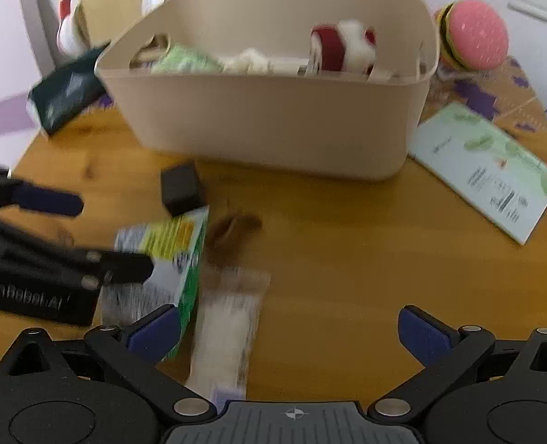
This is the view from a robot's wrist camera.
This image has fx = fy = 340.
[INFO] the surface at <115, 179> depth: 0.34 m
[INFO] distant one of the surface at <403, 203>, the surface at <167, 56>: The surface at <167, 56>
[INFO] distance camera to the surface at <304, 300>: 0.24 m
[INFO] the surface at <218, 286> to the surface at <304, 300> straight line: 0.06 m
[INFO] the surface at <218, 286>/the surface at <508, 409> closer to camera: The surface at <508, 409>
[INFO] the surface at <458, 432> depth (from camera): 0.04 m
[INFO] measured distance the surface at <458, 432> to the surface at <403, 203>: 0.24 m
